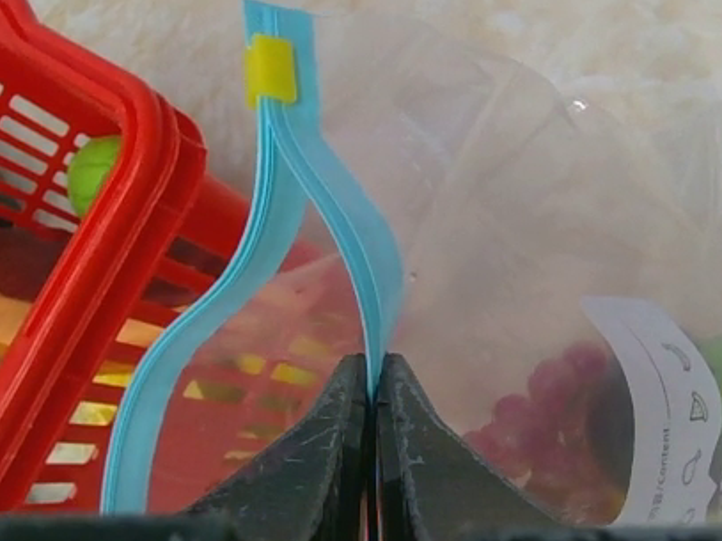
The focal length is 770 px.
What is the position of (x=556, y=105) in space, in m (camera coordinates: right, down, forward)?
(0.106, -0.090, 0.411)

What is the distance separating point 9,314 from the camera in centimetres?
40.0

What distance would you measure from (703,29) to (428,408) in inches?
13.72

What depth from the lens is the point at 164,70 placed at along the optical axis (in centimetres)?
58.6

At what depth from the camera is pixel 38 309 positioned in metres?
0.216

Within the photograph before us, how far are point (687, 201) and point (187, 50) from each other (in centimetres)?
38.1

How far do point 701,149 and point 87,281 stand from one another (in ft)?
0.966

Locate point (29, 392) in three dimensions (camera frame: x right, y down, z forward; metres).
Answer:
(-0.092, 0.034, 0.217)

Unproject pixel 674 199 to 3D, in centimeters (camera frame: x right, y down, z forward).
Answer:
(15.5, -3.5, 37.0)

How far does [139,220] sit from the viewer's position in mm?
219

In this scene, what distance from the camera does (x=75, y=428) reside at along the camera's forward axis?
0.240m

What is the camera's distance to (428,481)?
0.085 meters

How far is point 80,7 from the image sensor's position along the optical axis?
660 millimetres

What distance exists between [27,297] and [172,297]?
187 millimetres

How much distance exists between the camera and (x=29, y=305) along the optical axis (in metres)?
0.402

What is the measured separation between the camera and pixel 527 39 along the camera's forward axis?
0.433 meters

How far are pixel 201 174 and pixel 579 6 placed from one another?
0.927 feet
